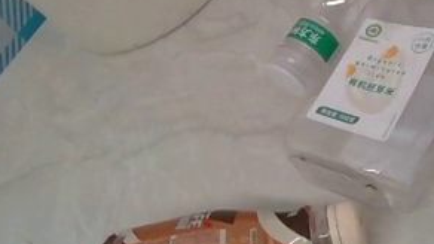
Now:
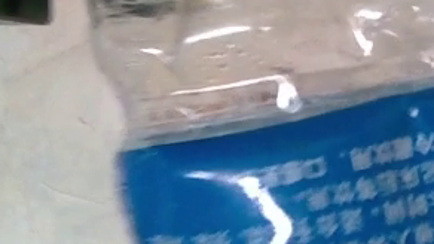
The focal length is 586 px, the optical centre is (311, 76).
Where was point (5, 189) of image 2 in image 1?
out of view
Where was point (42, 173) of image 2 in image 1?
out of view
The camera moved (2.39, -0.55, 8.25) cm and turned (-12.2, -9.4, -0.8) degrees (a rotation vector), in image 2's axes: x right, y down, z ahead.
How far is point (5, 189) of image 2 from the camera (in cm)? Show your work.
Match in image 1: out of view, so can't triangulate
Depth: about 45.6 cm
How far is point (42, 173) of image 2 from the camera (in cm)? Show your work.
Match in image 1: out of view, so can't triangulate
Depth: about 44.0 cm
